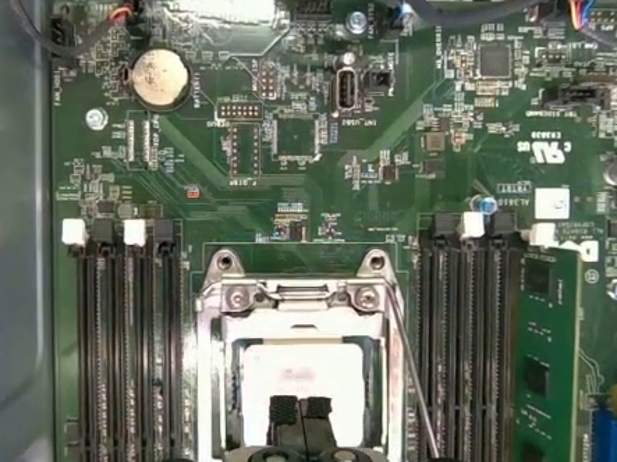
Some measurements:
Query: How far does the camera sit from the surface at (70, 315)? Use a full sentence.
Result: The z-distance from the camera to the surface at (70, 315) is 19.7 centimetres.
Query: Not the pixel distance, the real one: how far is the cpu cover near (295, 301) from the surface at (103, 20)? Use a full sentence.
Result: distance from the cpu cover near (295, 301) to the surface at (103, 20) is roughly 11.6 centimetres
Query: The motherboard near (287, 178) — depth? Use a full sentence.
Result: Relative to the camera, the motherboard near (287, 178) sits at a depth of 20.2 centimetres.
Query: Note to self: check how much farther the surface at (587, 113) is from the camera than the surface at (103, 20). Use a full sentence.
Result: Behind the surface at (103, 20), at a greater camera distance, sits the surface at (587, 113), by 3.9 centimetres.
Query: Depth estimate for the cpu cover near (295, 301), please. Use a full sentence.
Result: Measured from the camera, the cpu cover near (295, 301) is 20.0 centimetres away.
